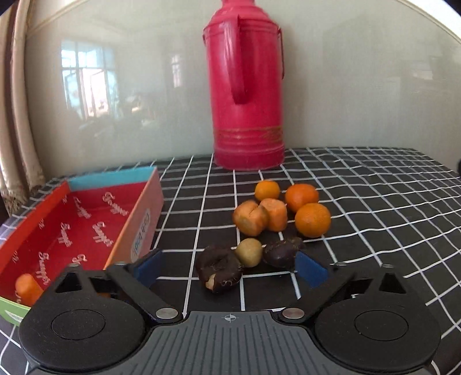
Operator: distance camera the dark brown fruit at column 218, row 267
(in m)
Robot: Roughly 0.164 metres.
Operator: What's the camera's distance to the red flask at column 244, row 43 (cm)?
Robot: Roughly 27.7 centimetres.
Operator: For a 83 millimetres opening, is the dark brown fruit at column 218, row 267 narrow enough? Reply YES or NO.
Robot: YES.
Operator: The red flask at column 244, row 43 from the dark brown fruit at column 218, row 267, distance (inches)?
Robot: Roughly 12.7 inches.
